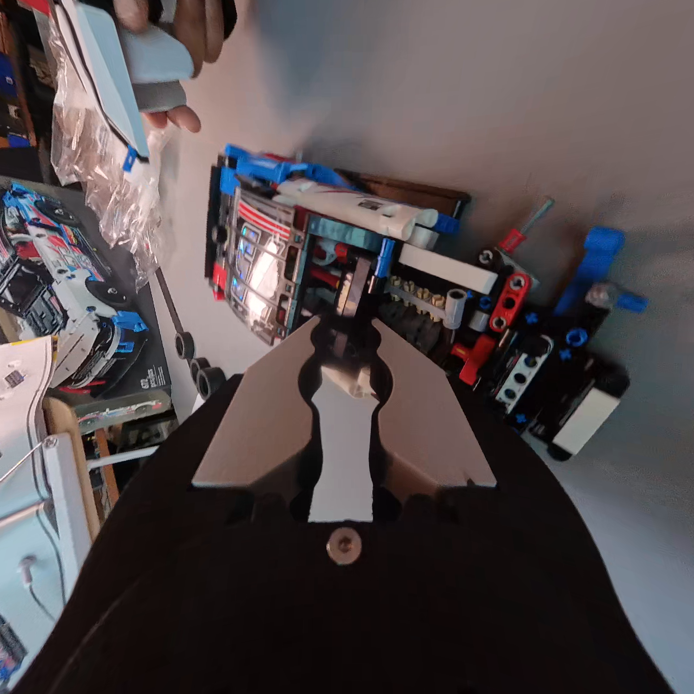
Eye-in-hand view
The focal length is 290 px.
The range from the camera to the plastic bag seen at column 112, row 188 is 40.6 cm.
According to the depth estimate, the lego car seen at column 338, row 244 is 13.5 cm from the camera.
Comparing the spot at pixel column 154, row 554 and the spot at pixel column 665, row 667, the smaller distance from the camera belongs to the spot at pixel column 154, row 554.
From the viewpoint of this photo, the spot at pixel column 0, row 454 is 29.8 cm away.
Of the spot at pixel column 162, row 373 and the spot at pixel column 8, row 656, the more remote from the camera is the spot at pixel column 162, row 373.
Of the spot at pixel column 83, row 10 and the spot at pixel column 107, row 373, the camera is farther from the spot at pixel column 107, row 373.
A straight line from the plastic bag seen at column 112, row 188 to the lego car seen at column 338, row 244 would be 45.5 cm long.
